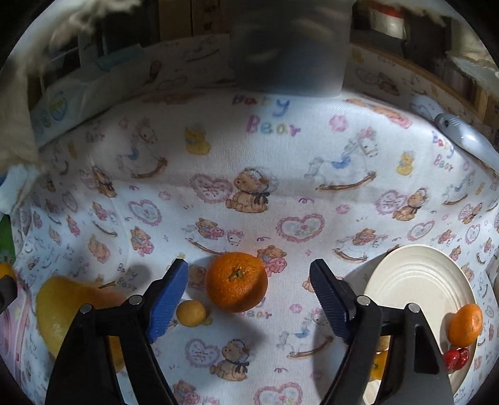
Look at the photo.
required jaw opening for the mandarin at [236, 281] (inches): 1.9
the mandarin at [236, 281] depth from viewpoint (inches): 5.1
